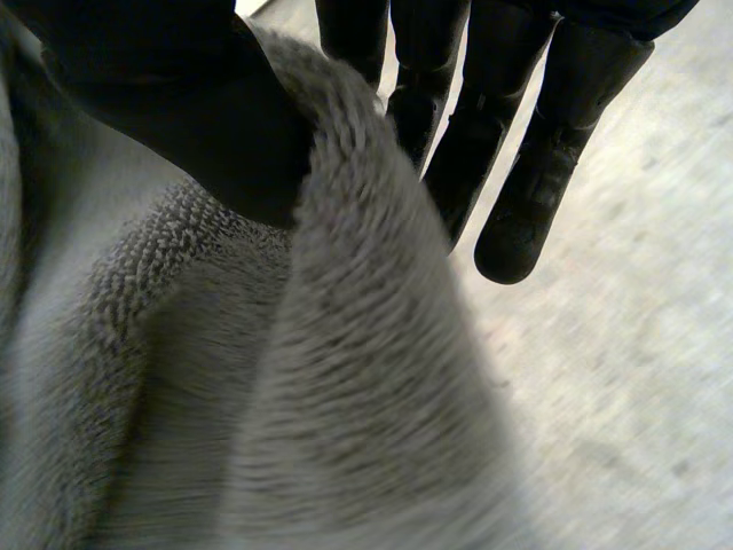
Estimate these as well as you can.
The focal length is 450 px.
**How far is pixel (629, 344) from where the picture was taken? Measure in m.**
I'd say 0.507 m.

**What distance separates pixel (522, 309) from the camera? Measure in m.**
Depth: 0.547 m.

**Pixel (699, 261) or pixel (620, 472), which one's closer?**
Pixel (620, 472), it seems.

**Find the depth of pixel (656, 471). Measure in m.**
I'd estimate 0.442 m.

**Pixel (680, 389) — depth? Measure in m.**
Estimated at 0.477 m.

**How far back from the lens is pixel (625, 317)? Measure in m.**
I'd say 0.522 m.

